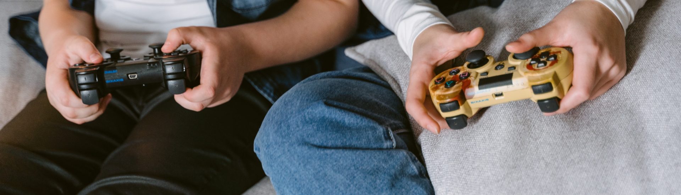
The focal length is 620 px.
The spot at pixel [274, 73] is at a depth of 0.928 m.
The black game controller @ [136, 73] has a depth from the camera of 0.725 m.
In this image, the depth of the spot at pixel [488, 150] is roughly 0.645 m.
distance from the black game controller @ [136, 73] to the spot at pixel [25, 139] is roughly 0.229 m
